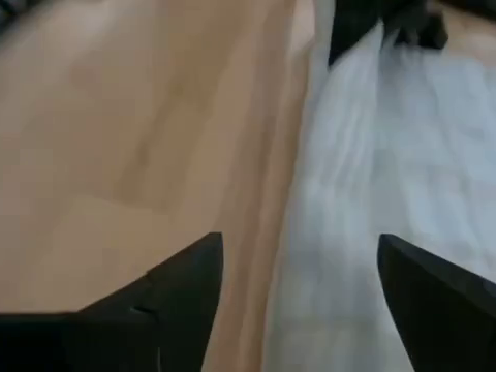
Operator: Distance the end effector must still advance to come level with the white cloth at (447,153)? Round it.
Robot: About 6 inches
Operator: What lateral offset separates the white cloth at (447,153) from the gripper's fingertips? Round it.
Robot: Right by 5 inches
